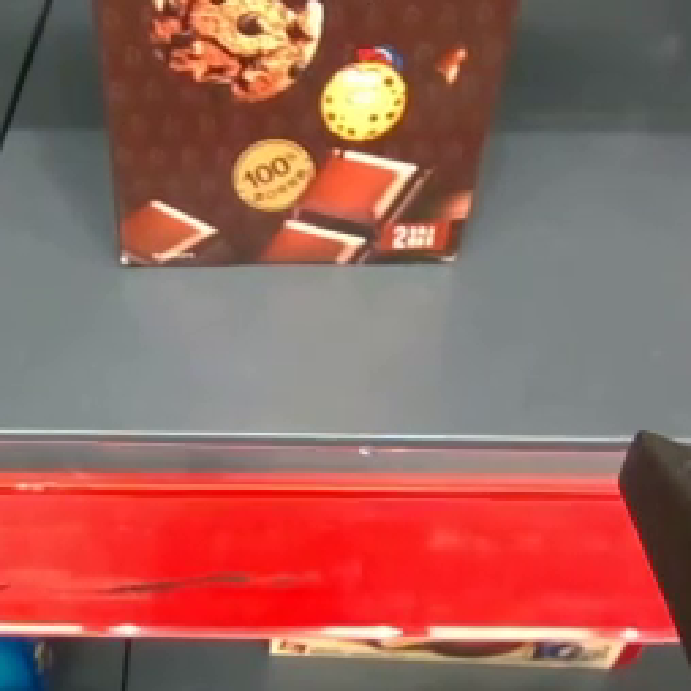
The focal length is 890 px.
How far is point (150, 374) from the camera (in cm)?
20.9
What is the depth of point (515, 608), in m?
0.199
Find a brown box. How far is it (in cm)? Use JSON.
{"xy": [306, 118], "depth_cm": 20.1}
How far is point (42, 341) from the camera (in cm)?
21.7
